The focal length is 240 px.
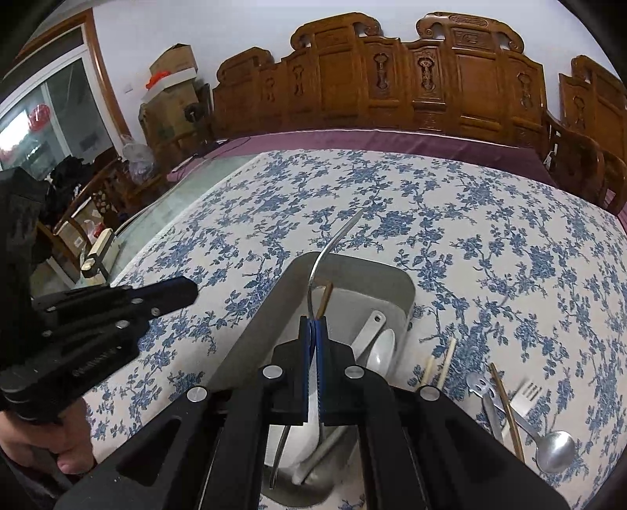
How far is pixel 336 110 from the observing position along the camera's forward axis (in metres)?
1.09

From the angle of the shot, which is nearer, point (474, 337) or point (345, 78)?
point (474, 337)

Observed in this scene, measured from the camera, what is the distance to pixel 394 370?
19.2 centimetres

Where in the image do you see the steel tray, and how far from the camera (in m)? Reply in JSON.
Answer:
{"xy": [400, 290], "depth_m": 0.214}

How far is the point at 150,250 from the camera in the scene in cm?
44.6

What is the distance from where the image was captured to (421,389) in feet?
0.22

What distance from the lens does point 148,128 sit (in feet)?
4.38

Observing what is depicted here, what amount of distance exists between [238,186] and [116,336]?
527 millimetres

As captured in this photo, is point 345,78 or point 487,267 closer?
point 487,267

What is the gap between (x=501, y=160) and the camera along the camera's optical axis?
0.62 meters

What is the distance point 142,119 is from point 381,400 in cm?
222.5

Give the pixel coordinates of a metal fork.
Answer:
(312, 280)

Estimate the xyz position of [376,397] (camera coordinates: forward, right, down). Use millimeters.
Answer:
(66, 20, 41)

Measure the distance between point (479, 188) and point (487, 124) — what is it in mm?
762

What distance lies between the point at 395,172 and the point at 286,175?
0.24m

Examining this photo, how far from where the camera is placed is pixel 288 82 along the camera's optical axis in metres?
1.12

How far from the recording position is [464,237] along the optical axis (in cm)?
28.1

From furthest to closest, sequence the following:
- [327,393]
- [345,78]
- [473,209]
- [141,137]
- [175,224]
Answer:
[141,137] → [345,78] → [175,224] → [473,209] → [327,393]

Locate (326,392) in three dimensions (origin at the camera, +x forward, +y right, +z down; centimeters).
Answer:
(7.4, 0.5, 4.3)
